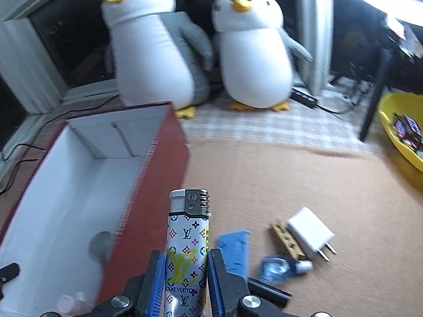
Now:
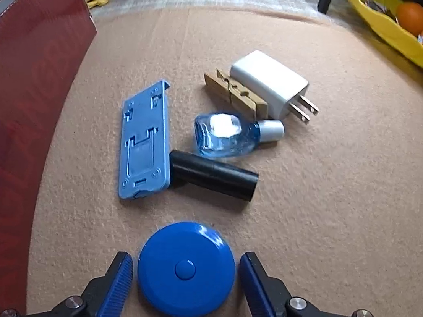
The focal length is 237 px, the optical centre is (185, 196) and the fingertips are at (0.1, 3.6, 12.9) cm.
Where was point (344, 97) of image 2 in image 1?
[359, 233]
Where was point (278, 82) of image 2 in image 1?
[314, 236]
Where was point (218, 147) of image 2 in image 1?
[272, 277]
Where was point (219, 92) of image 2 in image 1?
[278, 238]
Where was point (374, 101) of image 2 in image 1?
[383, 232]
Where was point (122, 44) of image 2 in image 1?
[212, 175]
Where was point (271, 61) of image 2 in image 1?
[313, 217]
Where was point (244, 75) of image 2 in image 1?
[294, 231]
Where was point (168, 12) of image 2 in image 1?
[245, 145]
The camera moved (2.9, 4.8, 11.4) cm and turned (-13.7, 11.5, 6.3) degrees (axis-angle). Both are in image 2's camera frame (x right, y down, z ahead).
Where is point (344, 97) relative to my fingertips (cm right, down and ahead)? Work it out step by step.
Same point in image 1: (359, 233)
Lens distortion: too large to triangulate
Depth by eye: about 15.1 cm
Right of the camera: about 13.2 cm
Down from the camera: about -8.2 cm
Offset = (right, down, depth) - fingertips = (13.2, -8.2, 15.1) - (0.1, 3.6, 12.9) = (13.1, -11.8, 2.2) cm
Between the fingers? no
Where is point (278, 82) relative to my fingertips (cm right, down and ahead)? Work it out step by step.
Same point in image 1: (314, 236)
Lens distortion: too large to triangulate
Depth by eye: about 13.2 cm
Right of the camera: about 6.0 cm
Down from the camera: about -7.4 cm
Offset = (right, down, depth) - fingertips = (6.0, -7.4, 13.2) - (0.1, 3.6, 12.9) = (5.9, -11.0, 0.3) cm
Between the fingers? no
